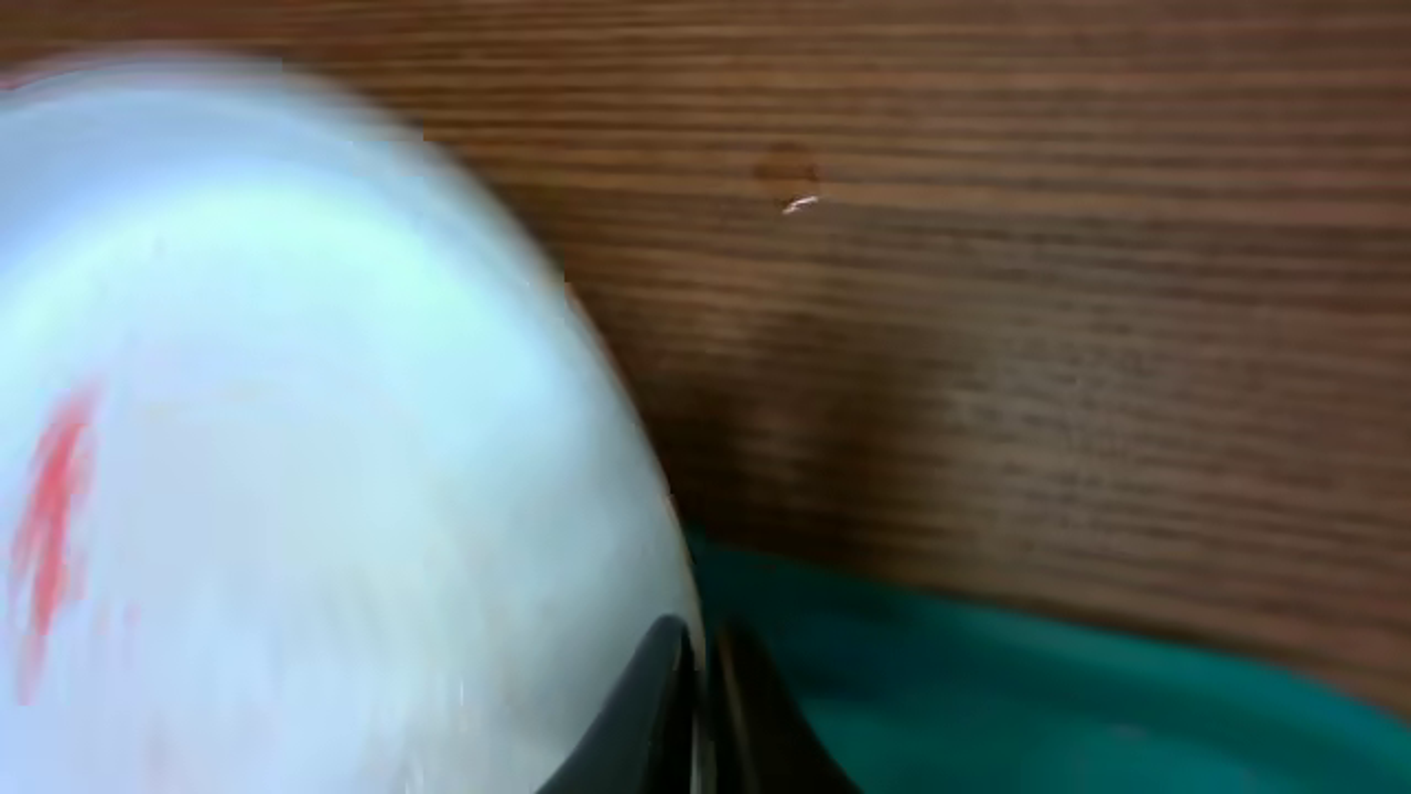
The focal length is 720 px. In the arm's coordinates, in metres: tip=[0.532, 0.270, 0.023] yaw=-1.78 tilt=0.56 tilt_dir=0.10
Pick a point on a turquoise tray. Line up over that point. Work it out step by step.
Turquoise tray: at (962, 695)
Going straight down, the gripper lands at: (726, 620)
Gap right in the picture ~ 0.037 m
Gap up in the picture ~ -0.010 m
Picture right, in the arm's axes = (cos(yaw), sin(yaw)) = (cos(-1.78), sin(-1.78)) = (-0.208, -0.978)
Picture up, in the arm's axes = (-sin(yaw), cos(yaw)) = (0.978, -0.208)
Move = gap right * picture right + gap up * picture up = 0.037 * (-0.208, -0.978) + (-0.010) * (0.978, -0.208) = (-0.017, -0.034) m
New position = tip + move = (0.532, 0.270) + (-0.017, -0.034) = (0.515, 0.236) m
Distance to move = sqrt((-0.017)**2 + (-0.034)**2) = 0.038 m
Already lined up (within 0.02 m)? 0.038 >= 0.02, so no
